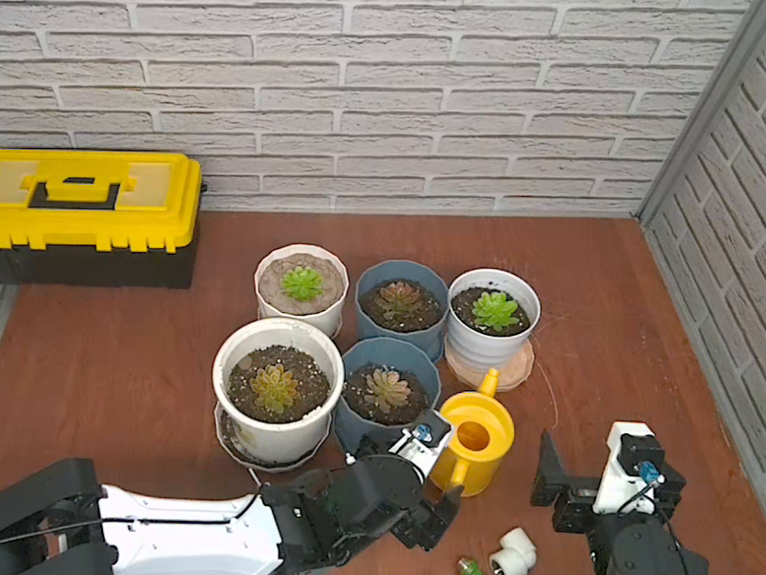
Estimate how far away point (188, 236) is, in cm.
100.6
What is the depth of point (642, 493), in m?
0.58
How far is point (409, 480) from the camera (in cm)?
62.1
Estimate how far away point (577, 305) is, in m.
1.11
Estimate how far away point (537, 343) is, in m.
1.06
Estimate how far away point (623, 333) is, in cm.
107.4
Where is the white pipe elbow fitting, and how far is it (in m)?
(517, 553), 0.827 m
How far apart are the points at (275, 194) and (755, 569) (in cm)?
90.5
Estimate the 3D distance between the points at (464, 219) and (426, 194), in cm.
9.5
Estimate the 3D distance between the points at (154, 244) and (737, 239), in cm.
88.8
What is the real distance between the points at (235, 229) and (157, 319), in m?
0.24
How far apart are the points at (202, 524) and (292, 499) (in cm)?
12.5
